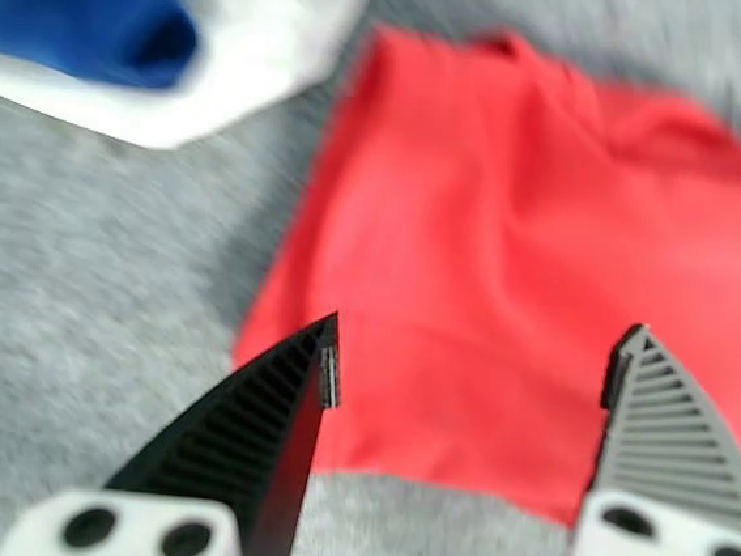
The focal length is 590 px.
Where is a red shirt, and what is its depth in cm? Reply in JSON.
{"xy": [507, 207], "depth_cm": 17.8}
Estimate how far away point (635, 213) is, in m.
0.170
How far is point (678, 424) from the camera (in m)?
0.089
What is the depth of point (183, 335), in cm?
20.5
